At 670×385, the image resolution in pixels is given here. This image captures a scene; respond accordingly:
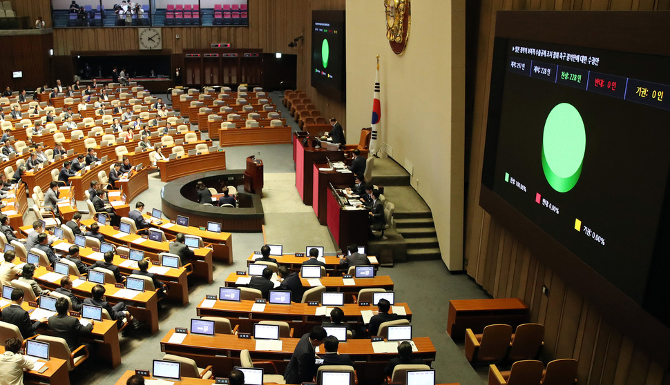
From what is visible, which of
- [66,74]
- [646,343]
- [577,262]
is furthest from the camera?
[66,74]

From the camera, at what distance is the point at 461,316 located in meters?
8.84

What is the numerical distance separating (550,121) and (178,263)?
6271mm

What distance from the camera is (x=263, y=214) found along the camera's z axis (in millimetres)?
13273

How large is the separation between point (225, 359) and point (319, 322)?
59.5 inches

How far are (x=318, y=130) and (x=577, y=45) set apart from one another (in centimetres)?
1511

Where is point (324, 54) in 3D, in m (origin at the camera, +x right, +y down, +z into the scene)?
(-0.36, -4.96, 21.38)

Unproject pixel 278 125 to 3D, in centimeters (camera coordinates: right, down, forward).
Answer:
(-208, -243, 2175)

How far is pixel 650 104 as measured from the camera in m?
5.72

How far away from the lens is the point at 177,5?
31969 mm

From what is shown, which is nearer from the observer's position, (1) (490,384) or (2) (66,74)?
(1) (490,384)

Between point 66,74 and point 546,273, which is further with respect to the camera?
point 66,74

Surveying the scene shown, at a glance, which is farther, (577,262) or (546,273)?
(546,273)

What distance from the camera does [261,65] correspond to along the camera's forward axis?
1278 inches

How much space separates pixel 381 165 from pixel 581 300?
7.86 metres

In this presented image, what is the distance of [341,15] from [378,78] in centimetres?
464

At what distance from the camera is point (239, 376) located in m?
5.70

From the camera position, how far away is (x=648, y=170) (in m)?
5.79

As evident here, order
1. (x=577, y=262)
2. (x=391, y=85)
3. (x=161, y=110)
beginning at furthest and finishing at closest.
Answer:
(x=161, y=110) → (x=391, y=85) → (x=577, y=262)

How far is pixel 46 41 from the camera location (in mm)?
29469

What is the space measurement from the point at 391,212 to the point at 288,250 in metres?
2.22

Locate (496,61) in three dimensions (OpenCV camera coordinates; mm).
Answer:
(2413, -1961, 8891)

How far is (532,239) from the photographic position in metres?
7.96
